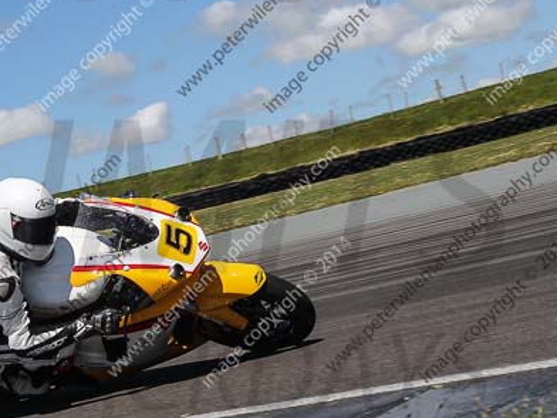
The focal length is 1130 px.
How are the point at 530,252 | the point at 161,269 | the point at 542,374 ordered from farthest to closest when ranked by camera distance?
the point at 530,252 > the point at 161,269 > the point at 542,374

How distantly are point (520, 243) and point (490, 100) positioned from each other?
92.3 ft

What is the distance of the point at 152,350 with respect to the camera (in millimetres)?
7496

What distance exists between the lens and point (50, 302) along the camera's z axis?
724cm

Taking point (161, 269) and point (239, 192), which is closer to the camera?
point (161, 269)

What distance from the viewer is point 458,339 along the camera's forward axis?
22.6ft

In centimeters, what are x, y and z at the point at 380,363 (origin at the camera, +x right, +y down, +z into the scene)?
(58, 89, 659)

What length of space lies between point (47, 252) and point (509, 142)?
19253 mm

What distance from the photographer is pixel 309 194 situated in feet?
85.5

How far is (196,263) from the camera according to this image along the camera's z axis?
23.8ft

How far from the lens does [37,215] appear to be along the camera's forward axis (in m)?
6.92

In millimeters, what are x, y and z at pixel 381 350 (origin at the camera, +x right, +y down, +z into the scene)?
(628, 863, 6997)

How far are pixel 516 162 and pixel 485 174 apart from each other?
43.0 inches

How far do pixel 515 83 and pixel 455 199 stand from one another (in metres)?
24.4

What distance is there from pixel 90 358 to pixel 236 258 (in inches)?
355

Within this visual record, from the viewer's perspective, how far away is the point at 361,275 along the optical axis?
11.3m

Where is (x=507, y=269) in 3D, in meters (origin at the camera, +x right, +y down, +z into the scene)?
(1.89, 0.49, 9.45)

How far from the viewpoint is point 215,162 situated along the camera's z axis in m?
40.8

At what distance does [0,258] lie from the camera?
23.4 ft

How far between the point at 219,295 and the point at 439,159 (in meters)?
18.4

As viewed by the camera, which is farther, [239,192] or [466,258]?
[239,192]

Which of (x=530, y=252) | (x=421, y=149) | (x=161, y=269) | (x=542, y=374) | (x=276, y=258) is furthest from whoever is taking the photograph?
(x=421, y=149)

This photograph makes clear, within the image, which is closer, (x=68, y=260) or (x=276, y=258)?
(x=68, y=260)
